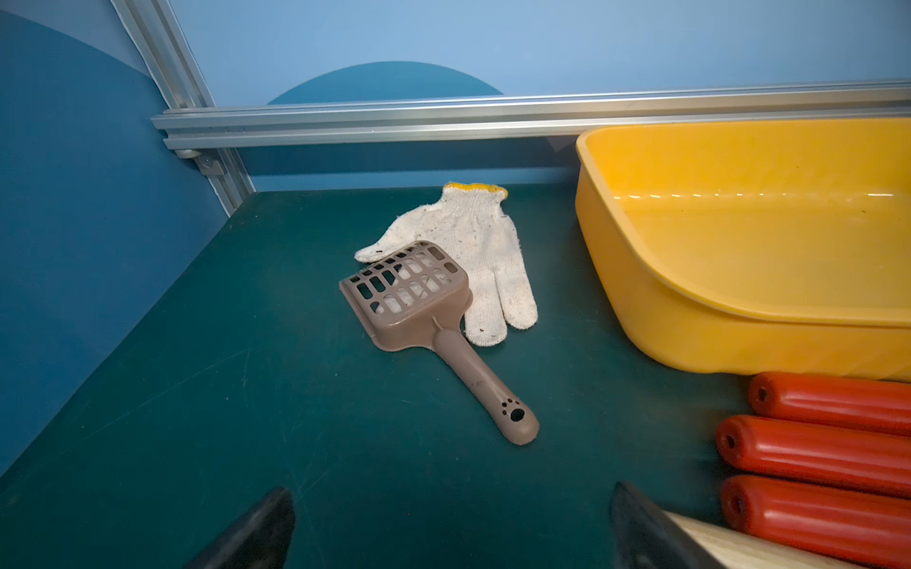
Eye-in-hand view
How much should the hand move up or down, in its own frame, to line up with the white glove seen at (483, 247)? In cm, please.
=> 0.5cm up
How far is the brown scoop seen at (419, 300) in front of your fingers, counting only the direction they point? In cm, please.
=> 13.5cm
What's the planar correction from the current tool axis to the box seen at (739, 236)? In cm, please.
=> 26.5cm to the right, 1.3cm up
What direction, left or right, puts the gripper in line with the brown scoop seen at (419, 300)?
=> left
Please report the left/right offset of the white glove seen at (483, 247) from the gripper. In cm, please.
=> 3.0cm to the right
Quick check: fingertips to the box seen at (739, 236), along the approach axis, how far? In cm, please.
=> 22.5cm
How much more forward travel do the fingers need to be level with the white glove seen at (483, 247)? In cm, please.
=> 21.6cm
